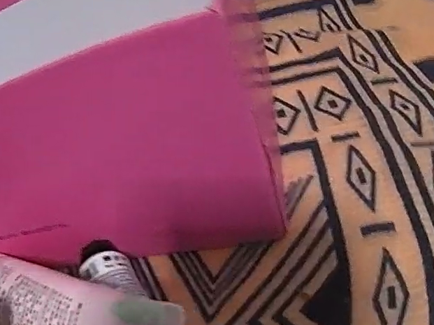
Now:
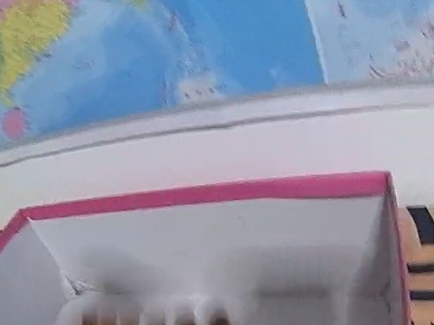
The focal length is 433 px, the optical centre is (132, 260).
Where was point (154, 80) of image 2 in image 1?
out of view
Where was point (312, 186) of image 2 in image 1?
out of view
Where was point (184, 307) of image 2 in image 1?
hidden
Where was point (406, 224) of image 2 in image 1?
out of view
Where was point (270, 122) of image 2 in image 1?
out of view
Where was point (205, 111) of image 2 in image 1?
out of view
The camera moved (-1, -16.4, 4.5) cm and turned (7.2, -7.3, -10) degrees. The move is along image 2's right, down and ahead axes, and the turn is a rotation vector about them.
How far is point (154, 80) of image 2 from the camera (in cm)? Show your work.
In image 1: out of view, so can't triangulate
Estimated depth ≈ 29.5 cm
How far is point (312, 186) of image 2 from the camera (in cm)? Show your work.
In image 1: out of view, so can't triangulate
Estimated depth ≈ 23.6 cm
